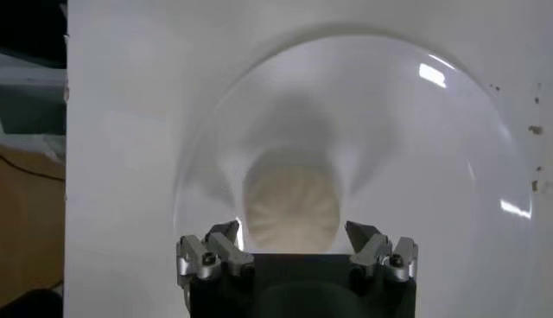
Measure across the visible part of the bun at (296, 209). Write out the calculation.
Actual size ≈ 8.4 cm
Edges: (244, 209), (339, 209)
Size in the image = 339 − 244 = 95 px
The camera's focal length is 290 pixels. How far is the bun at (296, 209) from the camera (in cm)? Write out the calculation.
Depth = focal length × actual size ÷ size in the image = 290 × 8.4 ÷ 95 = 25.6 cm
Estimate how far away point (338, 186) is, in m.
0.262
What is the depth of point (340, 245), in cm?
27.3
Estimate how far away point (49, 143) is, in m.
0.768
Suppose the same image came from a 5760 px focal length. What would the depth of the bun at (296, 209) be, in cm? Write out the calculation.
Depth = focal length × actual size ÷ size in the image = 5760 × 8.4 ÷ 95 = 509.3 cm
